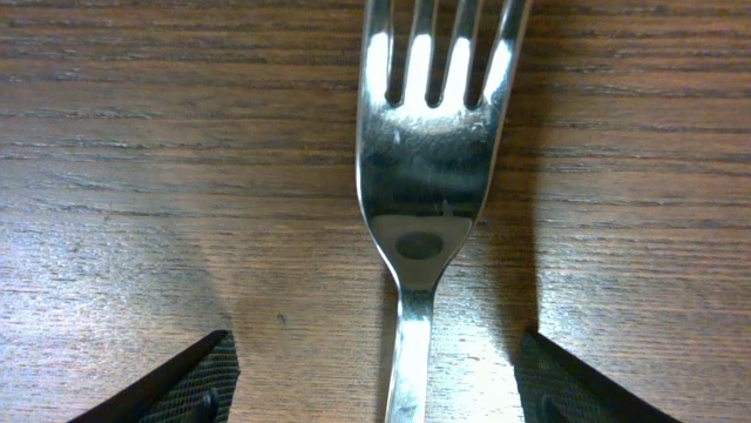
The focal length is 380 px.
Before grasping the glossy slim-handled fork, what lateral and vertical alignment move is needed? Right 0.010 m / up 0.053 m
Across and up/down, how far is the shiny fork handle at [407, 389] from where the TCP is pointing? Right 0.009 m / down 0.010 m
